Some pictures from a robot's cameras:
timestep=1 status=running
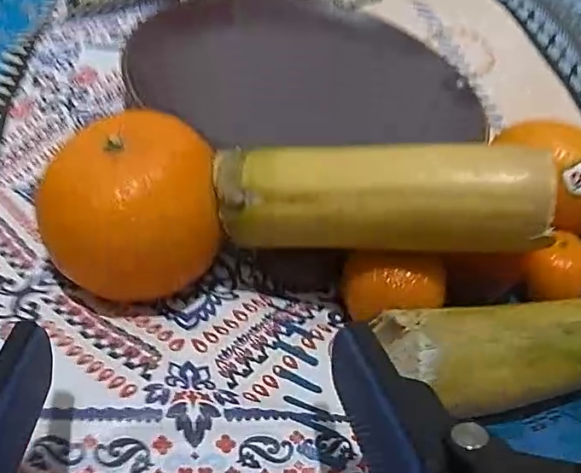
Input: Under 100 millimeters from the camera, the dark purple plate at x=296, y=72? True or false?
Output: false
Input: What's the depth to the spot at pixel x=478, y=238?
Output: 154 millimeters
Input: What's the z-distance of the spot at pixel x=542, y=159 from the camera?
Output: 147 millimeters
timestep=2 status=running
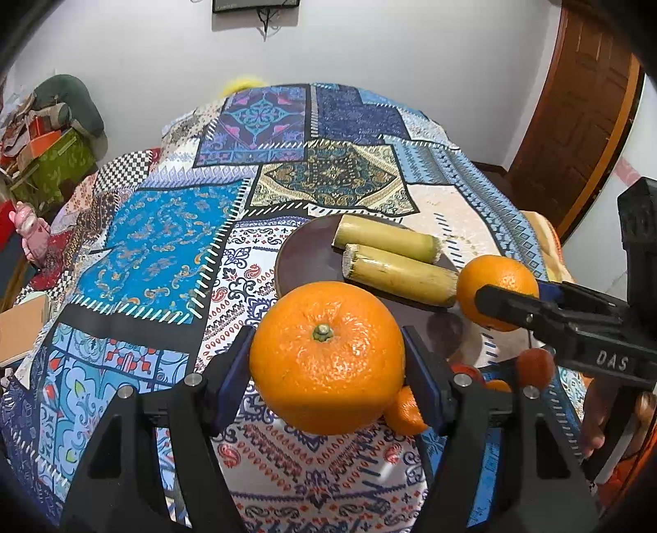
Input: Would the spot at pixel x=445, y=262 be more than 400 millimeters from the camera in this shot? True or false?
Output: false
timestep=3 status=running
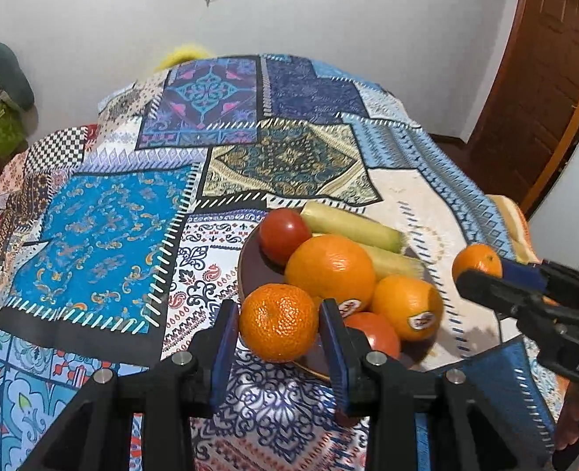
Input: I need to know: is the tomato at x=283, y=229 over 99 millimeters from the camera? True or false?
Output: true
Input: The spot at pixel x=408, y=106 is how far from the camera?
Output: 1553 millimeters
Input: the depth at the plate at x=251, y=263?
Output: 223 millimeters
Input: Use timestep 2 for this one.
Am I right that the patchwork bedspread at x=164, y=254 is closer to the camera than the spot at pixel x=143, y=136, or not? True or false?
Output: true
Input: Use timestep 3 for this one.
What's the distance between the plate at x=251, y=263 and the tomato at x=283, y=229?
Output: 39 millimeters
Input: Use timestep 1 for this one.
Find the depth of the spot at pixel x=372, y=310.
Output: 171 millimeters
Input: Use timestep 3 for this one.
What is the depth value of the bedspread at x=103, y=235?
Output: 240 millimeters
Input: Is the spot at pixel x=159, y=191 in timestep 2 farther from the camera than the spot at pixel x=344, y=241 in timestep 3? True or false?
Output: true
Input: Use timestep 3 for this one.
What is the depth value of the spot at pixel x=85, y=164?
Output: 326 millimeters
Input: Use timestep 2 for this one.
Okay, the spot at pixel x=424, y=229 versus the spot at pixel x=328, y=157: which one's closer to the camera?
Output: the spot at pixel x=424, y=229
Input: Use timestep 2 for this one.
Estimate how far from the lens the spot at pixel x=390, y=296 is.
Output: 228 millimeters
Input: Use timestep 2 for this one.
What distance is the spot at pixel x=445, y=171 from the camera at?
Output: 405 millimeters
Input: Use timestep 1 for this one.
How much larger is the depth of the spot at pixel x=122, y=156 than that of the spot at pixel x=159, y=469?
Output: 28 millimeters
